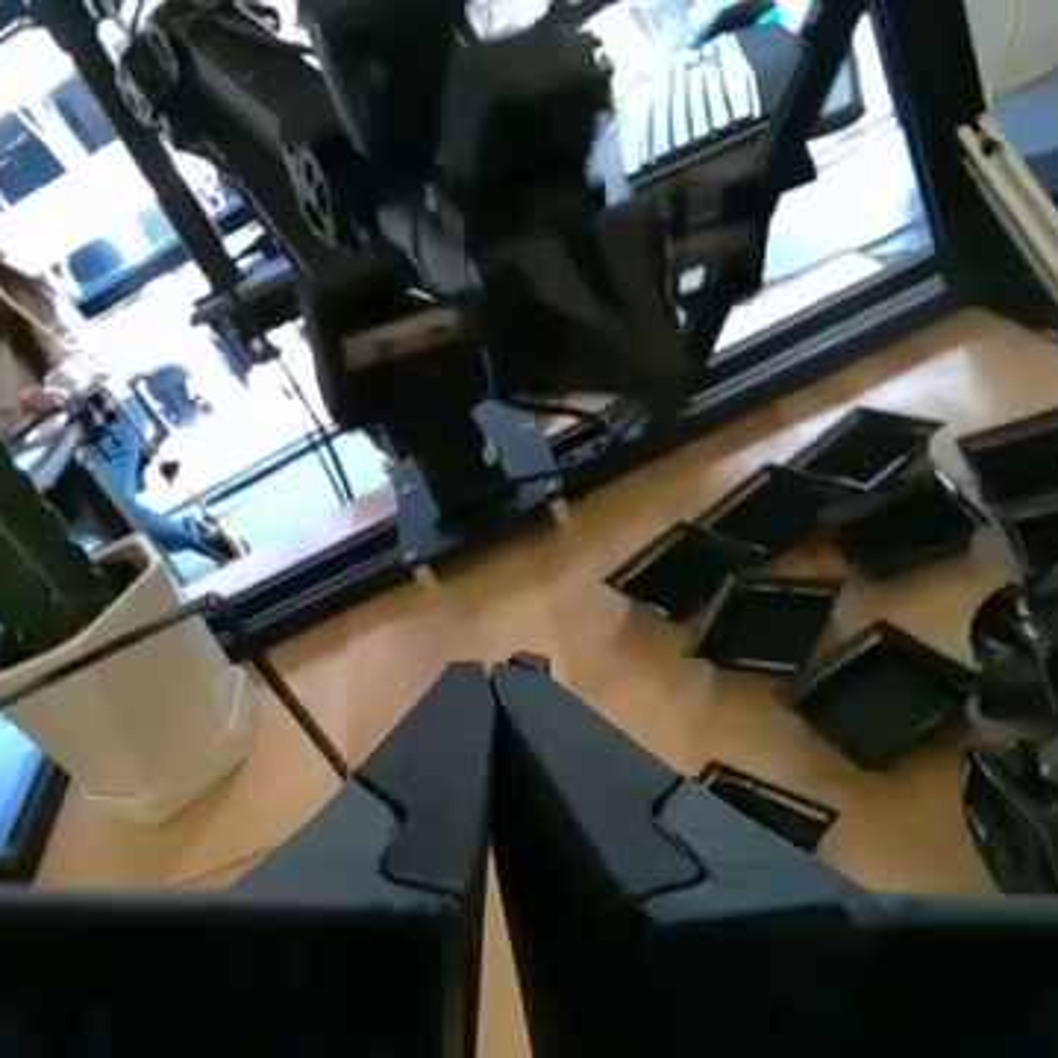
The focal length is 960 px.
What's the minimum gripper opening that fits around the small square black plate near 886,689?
5.8 centimeters

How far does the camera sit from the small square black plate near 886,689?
I'd estimate 39.9 centimeters.

